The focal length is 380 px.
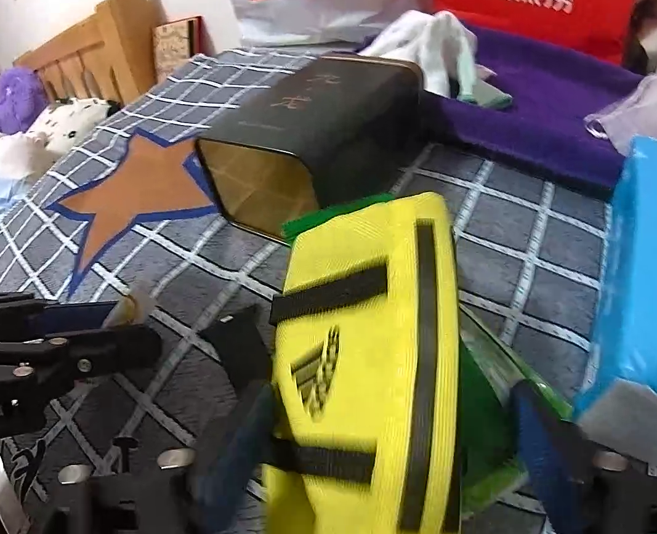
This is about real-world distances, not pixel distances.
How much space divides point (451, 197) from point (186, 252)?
158mm

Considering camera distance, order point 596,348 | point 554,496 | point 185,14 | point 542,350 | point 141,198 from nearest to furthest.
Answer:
1. point 554,496
2. point 596,348
3. point 542,350
4. point 141,198
5. point 185,14

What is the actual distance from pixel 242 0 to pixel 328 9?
0.444ft

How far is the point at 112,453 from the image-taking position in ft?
0.455

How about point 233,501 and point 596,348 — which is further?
point 596,348

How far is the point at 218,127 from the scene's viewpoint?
7.07 inches

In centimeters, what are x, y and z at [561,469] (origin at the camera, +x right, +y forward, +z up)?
(4.8, 6.1, -4.3)

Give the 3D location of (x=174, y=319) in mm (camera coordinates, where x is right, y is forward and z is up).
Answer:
(-79, 181, -25)

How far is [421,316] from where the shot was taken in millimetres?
84

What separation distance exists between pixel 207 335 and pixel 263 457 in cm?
9.1

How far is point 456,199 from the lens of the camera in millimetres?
208

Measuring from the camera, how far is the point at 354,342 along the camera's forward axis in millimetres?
92

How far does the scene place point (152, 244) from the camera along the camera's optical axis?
0.222 m

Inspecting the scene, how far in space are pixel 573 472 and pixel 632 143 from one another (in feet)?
0.601

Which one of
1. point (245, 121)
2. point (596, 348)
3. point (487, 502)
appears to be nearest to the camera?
point (487, 502)

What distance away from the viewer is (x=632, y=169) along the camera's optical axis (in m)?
0.141

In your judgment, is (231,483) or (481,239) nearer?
(231,483)

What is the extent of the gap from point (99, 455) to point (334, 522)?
0.131m

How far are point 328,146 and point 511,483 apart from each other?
0.480ft

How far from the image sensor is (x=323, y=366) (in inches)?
3.78

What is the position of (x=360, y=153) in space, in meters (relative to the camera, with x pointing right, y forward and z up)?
(0.014, 0.180, 0.056)

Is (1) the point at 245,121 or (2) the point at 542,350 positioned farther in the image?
(1) the point at 245,121

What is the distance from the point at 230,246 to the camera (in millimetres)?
210
